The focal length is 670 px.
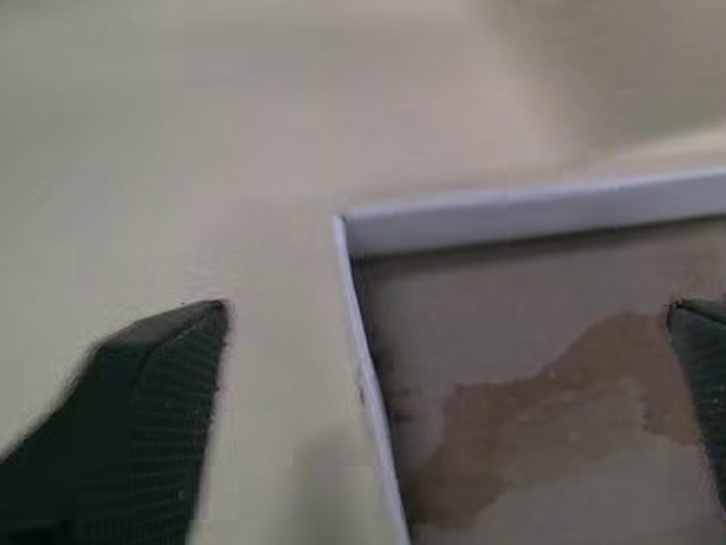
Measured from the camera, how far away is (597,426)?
14.5 cm

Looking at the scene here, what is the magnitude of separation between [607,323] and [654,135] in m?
0.066

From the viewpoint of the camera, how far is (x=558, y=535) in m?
0.133

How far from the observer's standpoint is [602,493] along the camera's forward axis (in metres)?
0.138

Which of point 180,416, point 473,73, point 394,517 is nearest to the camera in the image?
point 180,416

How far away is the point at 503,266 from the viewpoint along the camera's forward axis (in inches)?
6.41

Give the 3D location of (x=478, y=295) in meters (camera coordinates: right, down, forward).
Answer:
(0.028, 0.005, 0.158)

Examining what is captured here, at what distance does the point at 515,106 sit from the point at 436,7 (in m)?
0.043

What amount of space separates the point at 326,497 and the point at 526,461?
0.142 ft

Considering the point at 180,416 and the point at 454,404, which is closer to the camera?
the point at 180,416

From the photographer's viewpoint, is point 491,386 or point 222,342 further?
point 491,386

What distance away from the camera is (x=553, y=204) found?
16.3 cm

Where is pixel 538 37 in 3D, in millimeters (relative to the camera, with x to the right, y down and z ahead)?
(54, -72, 202)

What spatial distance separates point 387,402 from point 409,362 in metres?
0.011

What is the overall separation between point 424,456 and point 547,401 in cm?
3.1

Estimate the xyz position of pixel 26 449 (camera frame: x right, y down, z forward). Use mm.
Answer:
(-32, 17, 64)

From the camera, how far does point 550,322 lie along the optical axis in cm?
15.7

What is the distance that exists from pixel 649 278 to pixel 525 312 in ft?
0.118

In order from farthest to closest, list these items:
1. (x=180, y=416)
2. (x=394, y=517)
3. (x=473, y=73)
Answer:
(x=473, y=73) > (x=394, y=517) > (x=180, y=416)

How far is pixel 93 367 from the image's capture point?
2.86 inches

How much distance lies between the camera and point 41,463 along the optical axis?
0.205ft

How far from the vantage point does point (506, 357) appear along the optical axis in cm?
15.1

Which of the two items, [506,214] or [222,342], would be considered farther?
[506,214]
